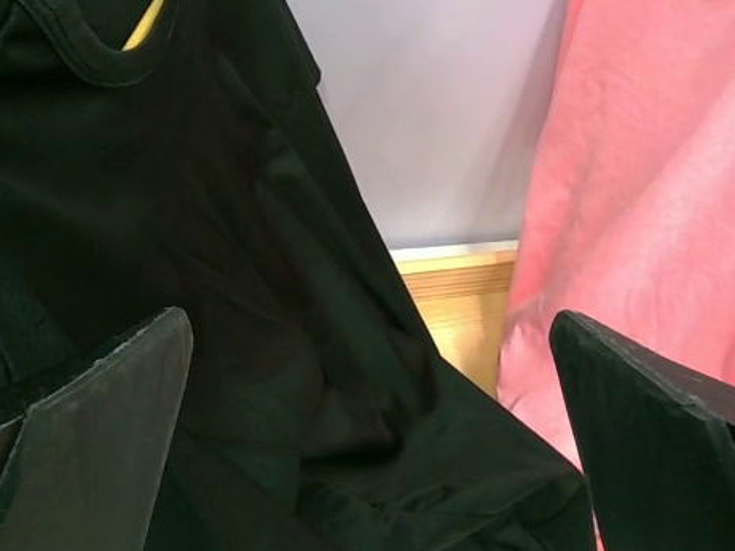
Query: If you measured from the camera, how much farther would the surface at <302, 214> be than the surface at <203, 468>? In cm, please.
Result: 22.3
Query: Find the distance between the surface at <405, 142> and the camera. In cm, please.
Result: 61.4
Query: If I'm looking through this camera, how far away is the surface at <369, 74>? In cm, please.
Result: 55.3
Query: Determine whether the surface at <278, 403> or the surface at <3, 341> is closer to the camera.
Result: surface at <3, 341>
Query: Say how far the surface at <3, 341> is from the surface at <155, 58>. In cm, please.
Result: 17.0
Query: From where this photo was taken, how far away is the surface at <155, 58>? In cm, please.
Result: 26.7
